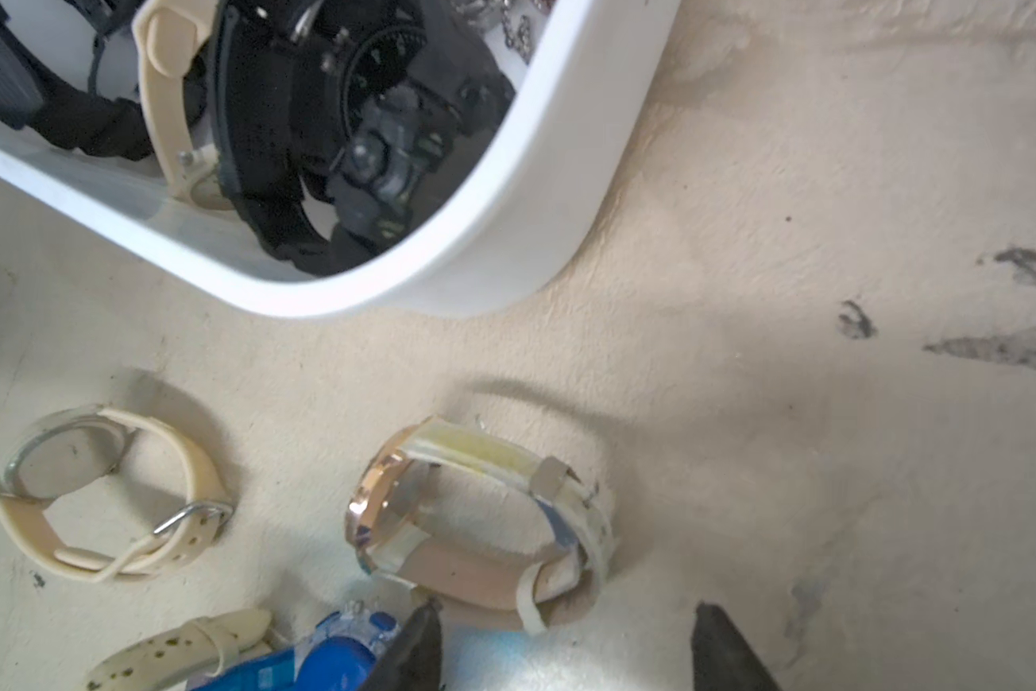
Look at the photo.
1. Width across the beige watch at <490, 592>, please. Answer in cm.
6.2cm.
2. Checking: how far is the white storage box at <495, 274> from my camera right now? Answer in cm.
11.7cm.
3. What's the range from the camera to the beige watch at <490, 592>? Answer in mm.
135mm.
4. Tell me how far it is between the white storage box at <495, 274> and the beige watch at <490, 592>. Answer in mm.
75mm.
